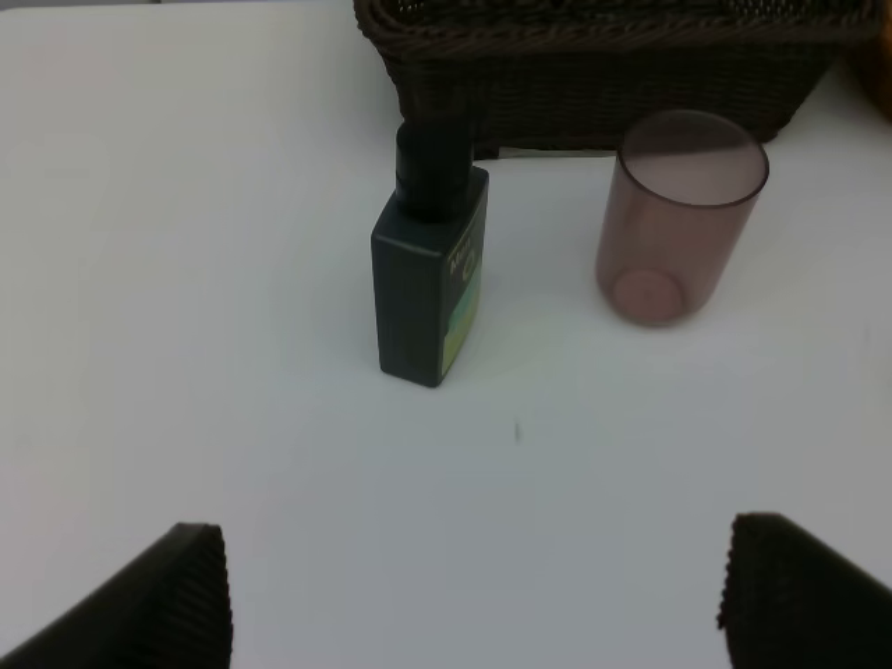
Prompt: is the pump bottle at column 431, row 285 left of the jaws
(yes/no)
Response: Yes

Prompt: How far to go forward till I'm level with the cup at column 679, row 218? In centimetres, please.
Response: 26.6 centimetres forward.

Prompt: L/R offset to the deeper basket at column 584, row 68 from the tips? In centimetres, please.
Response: 7.1 centimetres to the right, roughly.

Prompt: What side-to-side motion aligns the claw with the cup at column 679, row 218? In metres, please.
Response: 0.099 metres to the right.

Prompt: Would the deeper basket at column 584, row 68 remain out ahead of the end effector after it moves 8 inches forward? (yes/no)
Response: Yes

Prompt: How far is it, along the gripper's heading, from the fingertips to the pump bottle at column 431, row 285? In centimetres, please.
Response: 23.2 centimetres ahead.

